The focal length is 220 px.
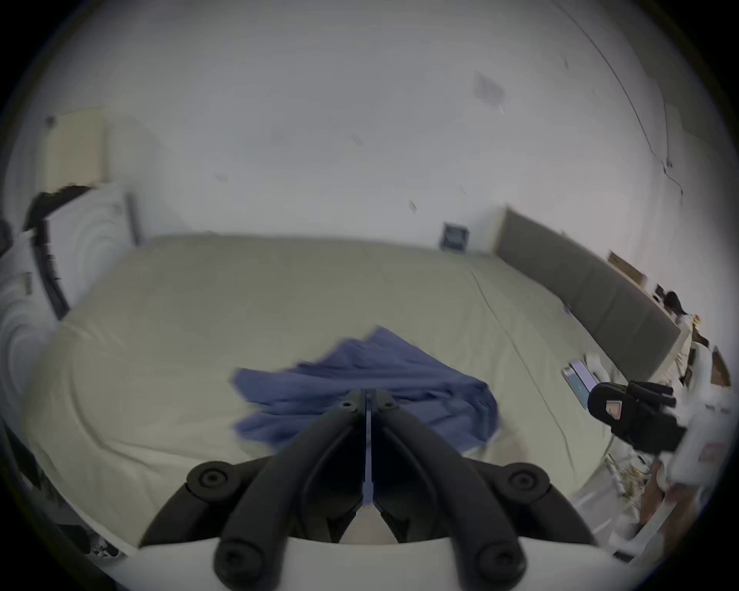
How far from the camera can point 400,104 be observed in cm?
78.5

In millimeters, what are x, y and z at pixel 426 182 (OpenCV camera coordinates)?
(294, -591, 1013)

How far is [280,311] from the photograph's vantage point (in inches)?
22.41

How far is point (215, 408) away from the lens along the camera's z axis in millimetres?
289

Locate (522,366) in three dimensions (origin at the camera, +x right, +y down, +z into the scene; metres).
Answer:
(0.425, 0.197, 0.496)

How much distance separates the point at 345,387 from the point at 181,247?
1141 millimetres

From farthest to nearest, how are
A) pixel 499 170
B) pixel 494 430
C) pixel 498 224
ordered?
pixel 498 224 → pixel 499 170 → pixel 494 430

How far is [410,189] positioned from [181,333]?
1.116m

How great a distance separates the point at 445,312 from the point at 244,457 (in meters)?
0.668

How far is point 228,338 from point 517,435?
2.195 feet

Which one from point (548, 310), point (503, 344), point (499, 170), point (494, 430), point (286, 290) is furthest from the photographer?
point (499, 170)

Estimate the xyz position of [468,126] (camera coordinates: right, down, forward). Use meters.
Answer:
(0.531, -0.917, 0.866)

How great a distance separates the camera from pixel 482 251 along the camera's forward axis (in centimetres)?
128.1

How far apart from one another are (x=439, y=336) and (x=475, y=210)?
0.929 m

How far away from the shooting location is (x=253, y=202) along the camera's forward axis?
3.007 feet

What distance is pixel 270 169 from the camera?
0.852m

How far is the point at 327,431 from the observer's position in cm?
7.0

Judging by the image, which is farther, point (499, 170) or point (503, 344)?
point (499, 170)

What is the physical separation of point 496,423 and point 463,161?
3.924 feet

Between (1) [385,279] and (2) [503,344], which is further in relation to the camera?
(1) [385,279]

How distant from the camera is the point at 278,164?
851mm

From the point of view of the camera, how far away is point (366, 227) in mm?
1092

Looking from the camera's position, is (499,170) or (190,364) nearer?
(190,364)
